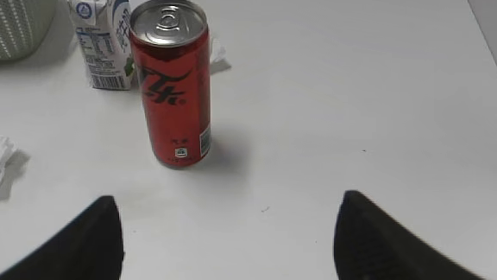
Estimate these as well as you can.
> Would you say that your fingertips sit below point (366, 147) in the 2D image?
yes
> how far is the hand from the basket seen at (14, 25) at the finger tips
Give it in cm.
36.6
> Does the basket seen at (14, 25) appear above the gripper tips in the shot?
yes
